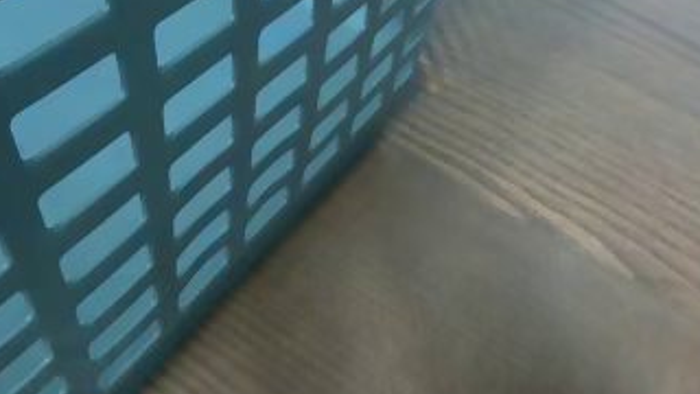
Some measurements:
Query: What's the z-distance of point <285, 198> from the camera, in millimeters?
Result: 290 millimeters
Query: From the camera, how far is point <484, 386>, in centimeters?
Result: 28.9 centimeters
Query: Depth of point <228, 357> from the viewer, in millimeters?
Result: 294 millimeters
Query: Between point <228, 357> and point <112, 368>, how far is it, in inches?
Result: 2.6 inches
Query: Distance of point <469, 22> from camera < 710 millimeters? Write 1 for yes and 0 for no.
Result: 1
